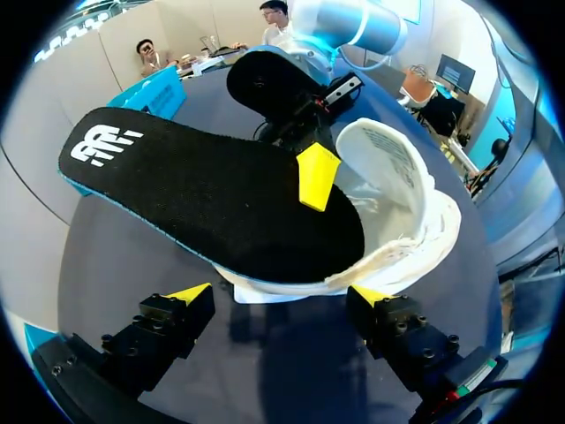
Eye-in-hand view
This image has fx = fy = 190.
Point 135,177 appears at a camera distance of 6cm.
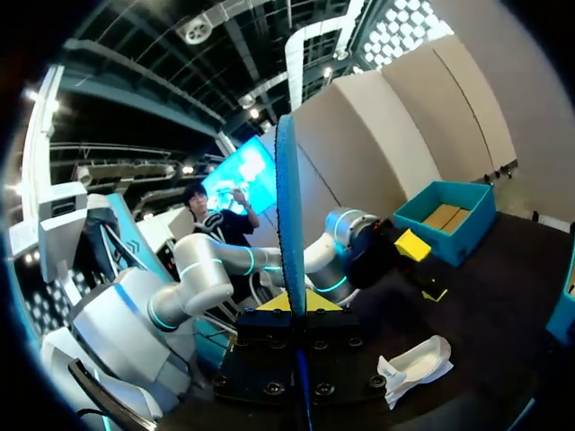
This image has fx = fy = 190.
Point 459,233 appears at a camera distance of 42cm.
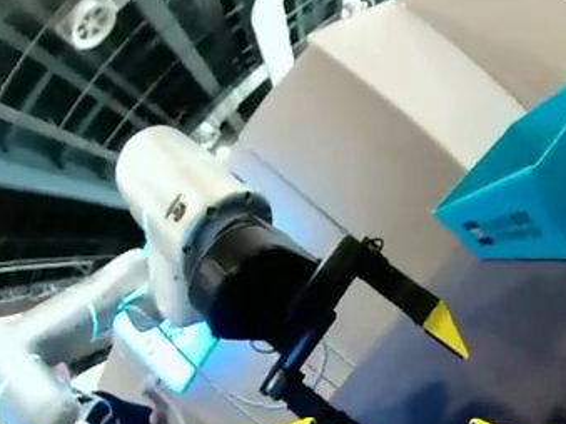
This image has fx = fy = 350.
Point 197,24 appears at a camera distance of 492cm.
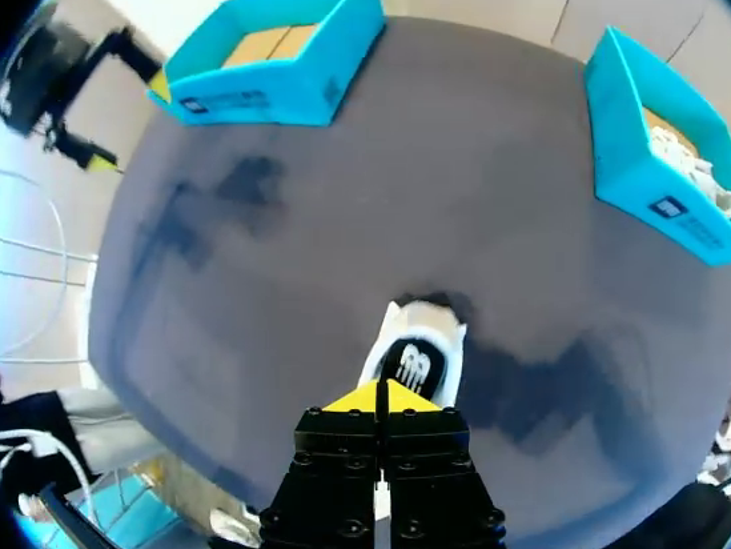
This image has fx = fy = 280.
Point 537,63 appears at a camera distance of 33cm.
